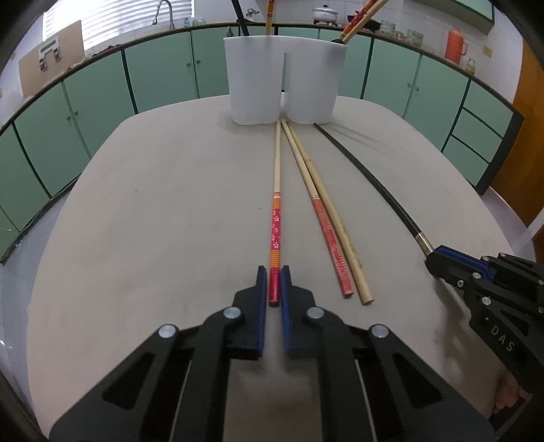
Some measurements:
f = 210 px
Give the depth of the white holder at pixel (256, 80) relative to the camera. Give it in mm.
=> 205 mm
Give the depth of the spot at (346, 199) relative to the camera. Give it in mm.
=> 171 mm
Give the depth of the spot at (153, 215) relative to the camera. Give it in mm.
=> 156 mm
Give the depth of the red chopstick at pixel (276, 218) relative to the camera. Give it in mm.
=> 152 mm
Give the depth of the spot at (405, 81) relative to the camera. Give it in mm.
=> 970 mm
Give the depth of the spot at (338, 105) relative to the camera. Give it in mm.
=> 330 mm
